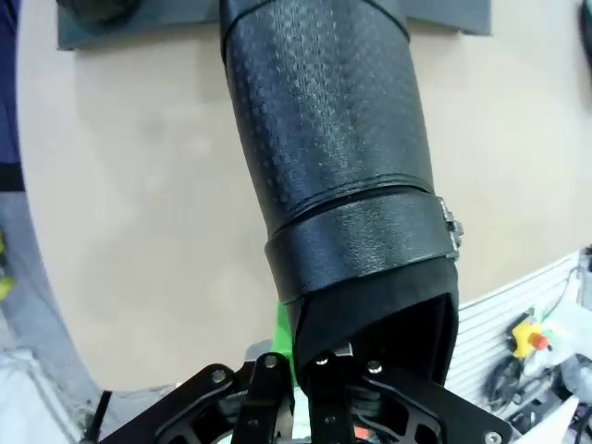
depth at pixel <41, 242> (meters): 0.29
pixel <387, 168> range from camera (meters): 0.10
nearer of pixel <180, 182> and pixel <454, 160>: pixel <180, 182>
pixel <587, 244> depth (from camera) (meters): 0.53
